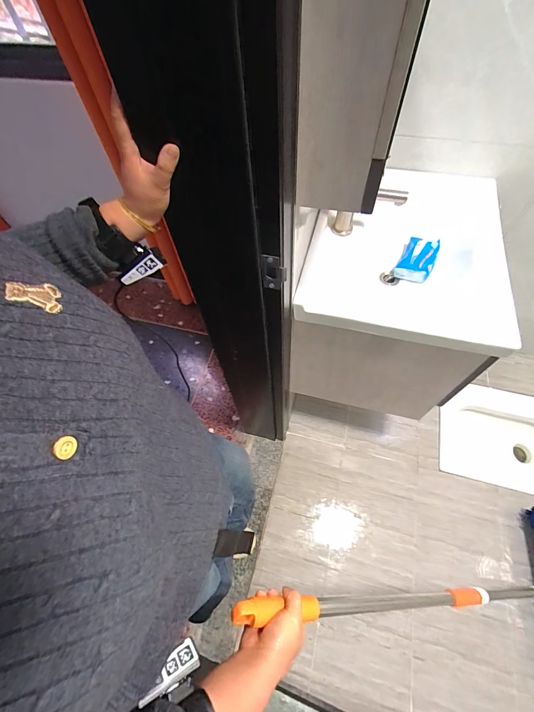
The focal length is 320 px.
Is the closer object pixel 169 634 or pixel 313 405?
pixel 169 634

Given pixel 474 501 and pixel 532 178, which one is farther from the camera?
pixel 474 501

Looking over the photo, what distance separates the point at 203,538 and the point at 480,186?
1.104 meters

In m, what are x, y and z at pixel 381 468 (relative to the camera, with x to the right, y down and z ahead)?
(0.442, 0.434, 1.217)

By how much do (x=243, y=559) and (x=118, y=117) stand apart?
3.938 feet

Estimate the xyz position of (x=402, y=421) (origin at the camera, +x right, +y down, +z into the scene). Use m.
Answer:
(0.554, 0.267, 1.291)

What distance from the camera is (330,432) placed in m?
1.293

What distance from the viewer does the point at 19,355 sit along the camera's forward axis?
183mm

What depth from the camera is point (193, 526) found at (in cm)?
28.8

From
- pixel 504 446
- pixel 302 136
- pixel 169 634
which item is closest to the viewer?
pixel 169 634

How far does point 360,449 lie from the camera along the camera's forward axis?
1255 millimetres

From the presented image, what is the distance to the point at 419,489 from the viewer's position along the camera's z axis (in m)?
1.178

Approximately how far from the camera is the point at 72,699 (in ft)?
0.477

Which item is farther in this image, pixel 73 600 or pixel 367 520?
pixel 367 520

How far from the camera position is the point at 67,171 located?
3.782 feet

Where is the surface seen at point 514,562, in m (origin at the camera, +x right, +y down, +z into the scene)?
(0.826, 0.690, 1.055)

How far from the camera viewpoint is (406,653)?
95.5 centimetres

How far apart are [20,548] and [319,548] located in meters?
1.151

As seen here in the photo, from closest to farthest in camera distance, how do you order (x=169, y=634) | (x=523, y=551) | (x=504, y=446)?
(x=169, y=634) → (x=523, y=551) → (x=504, y=446)

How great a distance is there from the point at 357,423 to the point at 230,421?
525mm

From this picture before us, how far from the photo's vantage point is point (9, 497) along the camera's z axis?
153 millimetres

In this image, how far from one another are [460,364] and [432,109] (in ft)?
2.152
